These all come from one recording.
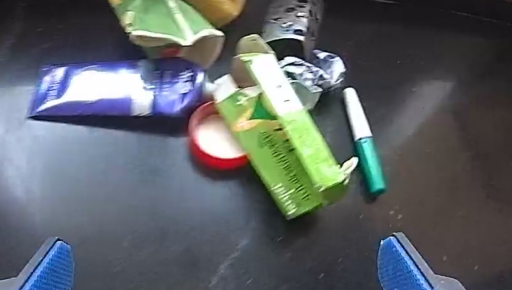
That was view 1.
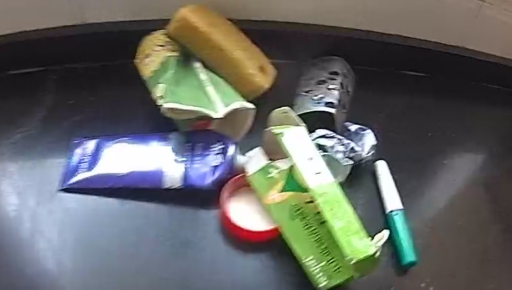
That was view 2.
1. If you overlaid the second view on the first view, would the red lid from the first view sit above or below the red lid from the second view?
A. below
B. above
B
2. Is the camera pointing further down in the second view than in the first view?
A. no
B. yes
A
